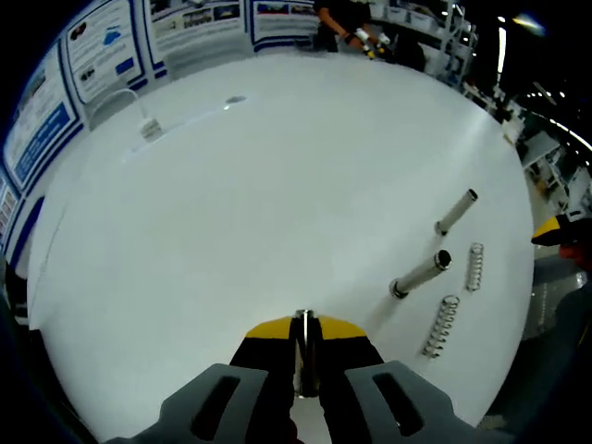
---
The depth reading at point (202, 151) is 22 cm.
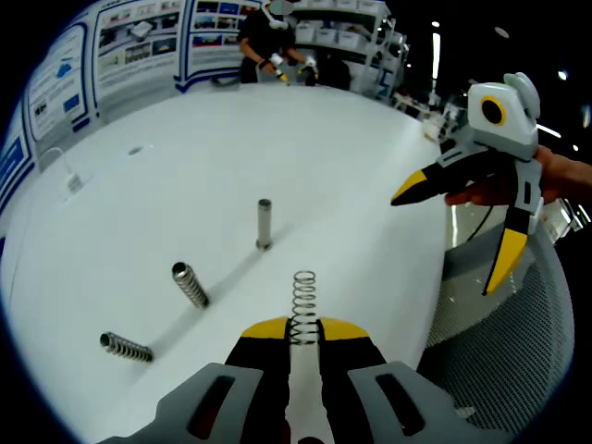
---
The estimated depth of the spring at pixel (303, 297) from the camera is 17 cm.
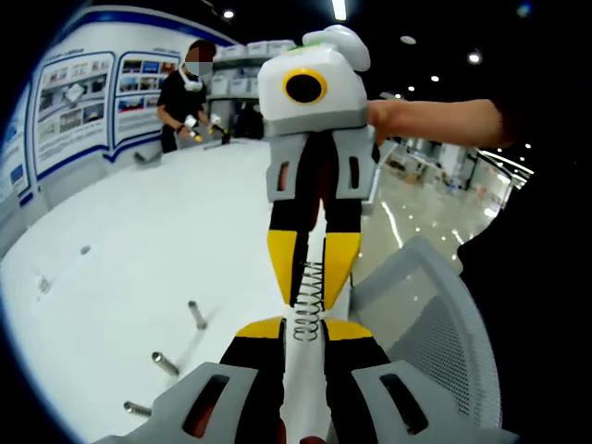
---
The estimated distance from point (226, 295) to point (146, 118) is 249 cm.
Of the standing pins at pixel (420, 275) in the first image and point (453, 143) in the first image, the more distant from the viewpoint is point (453, 143) in the first image.
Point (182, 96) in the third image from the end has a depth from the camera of 37 cm.
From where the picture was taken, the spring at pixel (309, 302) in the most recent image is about 11 cm away.
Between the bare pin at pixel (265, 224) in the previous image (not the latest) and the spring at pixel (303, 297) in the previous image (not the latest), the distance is 7 cm.
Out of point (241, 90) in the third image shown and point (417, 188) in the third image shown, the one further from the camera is point (417, 188) in the third image shown.
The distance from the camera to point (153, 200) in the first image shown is 17 cm.
